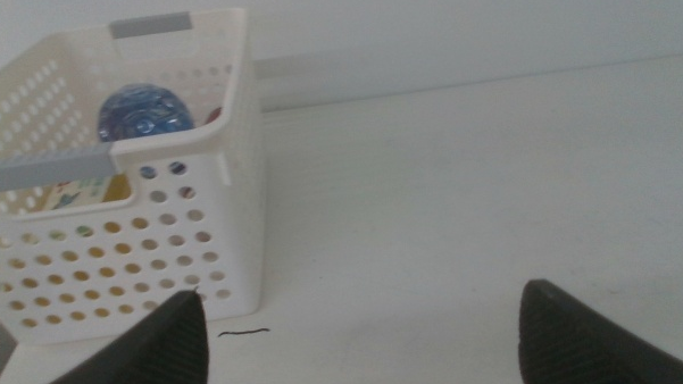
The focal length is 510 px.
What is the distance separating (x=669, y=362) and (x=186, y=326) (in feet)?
0.28

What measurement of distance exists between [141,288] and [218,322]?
54 mm

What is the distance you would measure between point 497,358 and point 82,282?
24.6 cm

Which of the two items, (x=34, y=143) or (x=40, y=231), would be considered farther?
(x=34, y=143)

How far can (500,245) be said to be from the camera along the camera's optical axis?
1.232 feet

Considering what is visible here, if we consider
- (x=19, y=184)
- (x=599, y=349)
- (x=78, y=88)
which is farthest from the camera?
(x=78, y=88)

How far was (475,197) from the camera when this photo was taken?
432 millimetres

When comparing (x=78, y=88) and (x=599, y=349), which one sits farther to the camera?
(x=78, y=88)

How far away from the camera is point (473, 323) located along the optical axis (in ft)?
1.04

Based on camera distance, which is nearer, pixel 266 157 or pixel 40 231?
pixel 40 231

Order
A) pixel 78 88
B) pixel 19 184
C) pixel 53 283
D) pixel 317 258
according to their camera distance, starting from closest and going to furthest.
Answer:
pixel 19 184 < pixel 53 283 < pixel 317 258 < pixel 78 88

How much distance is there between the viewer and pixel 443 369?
0.958 ft

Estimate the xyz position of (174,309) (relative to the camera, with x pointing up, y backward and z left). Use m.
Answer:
(-0.023, -0.103, 0.033)

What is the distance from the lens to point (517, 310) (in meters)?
0.32

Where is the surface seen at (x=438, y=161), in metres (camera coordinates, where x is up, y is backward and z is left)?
(0.029, -0.487, -0.092)

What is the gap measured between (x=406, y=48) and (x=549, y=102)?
0.17 meters

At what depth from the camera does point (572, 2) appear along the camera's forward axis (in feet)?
1.93

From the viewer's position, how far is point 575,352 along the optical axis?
0.307ft

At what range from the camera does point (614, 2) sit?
593 mm

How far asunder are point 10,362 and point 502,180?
0.39 metres

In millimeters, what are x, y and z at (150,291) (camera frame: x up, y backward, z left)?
(-61, -317, 116)

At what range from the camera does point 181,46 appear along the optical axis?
0.48 meters

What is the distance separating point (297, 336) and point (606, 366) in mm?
258
